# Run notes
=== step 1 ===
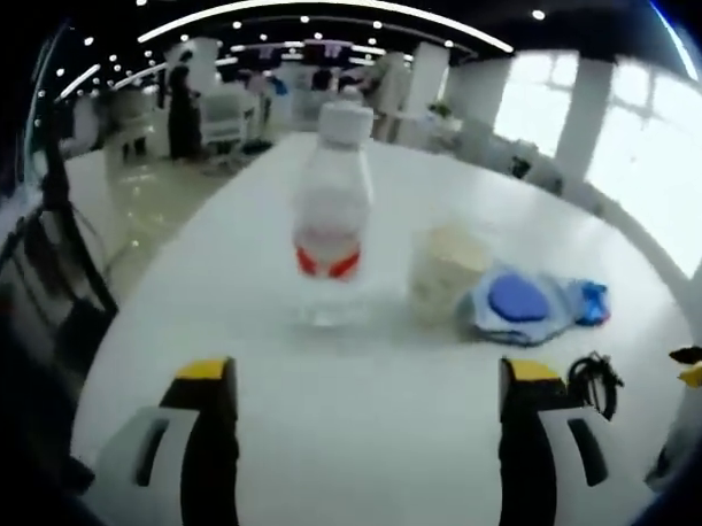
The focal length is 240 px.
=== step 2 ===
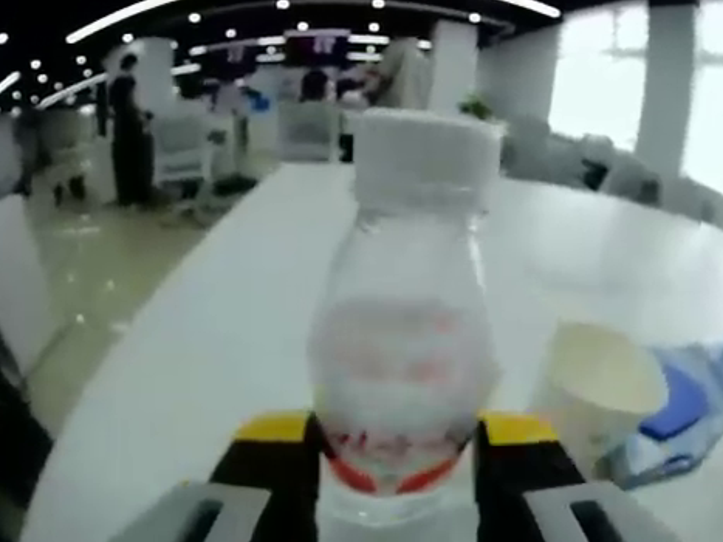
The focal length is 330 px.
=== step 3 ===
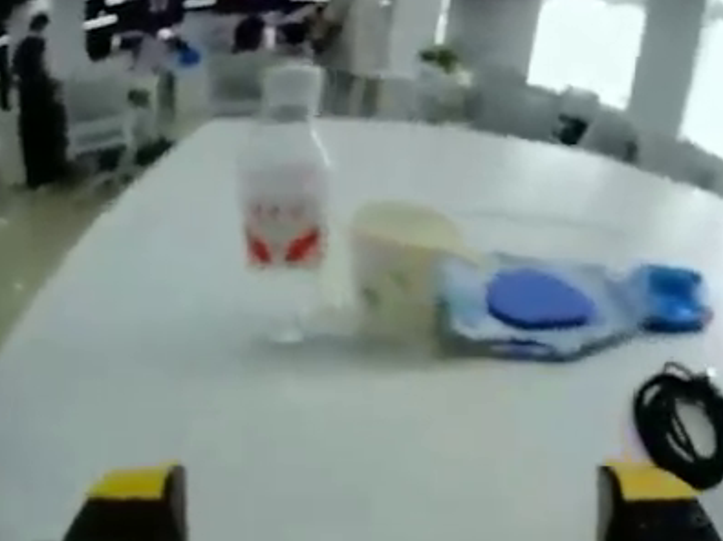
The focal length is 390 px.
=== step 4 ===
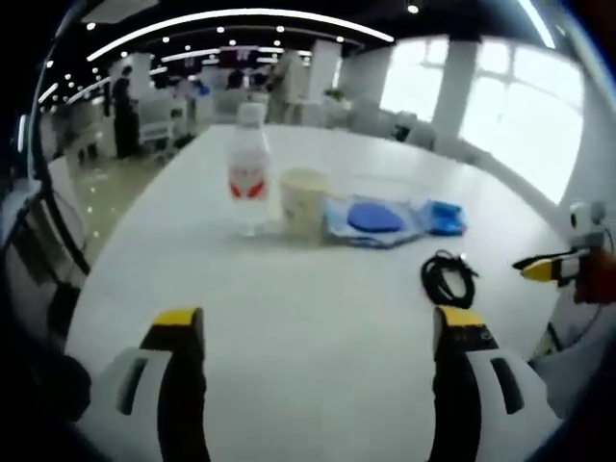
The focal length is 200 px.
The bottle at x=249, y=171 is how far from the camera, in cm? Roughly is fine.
Approx. 22 cm.
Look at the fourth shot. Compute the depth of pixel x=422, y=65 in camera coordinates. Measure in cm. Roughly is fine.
Approx. 246 cm.
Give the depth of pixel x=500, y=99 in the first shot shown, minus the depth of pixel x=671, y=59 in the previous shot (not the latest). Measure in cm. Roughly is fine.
118 cm.
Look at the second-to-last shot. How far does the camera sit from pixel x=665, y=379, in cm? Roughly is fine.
Approx. 23 cm.
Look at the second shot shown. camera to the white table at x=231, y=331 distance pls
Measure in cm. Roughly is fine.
Approx. 26 cm.
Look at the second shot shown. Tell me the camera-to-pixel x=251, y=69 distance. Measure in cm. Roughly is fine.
Approx. 266 cm.
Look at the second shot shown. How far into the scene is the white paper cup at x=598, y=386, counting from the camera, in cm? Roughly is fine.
Approx. 11 cm.
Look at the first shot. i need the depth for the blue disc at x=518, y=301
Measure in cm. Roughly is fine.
Approx. 25 cm.
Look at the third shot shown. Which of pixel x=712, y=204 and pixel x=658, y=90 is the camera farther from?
Pixel x=658, y=90.
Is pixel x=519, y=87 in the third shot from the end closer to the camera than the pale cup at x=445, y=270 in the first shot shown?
No.
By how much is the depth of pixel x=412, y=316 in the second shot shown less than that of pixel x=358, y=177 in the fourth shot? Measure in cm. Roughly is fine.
45 cm.
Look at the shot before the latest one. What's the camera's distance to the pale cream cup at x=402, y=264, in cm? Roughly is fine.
Approx. 23 cm.
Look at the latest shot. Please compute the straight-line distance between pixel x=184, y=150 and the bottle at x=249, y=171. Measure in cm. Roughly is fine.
Approx. 50 cm.
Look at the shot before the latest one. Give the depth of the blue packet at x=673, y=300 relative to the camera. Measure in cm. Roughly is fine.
Approx. 33 cm.
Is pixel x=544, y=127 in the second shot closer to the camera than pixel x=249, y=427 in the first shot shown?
No.
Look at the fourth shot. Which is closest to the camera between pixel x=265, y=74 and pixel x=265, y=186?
Pixel x=265, y=186.
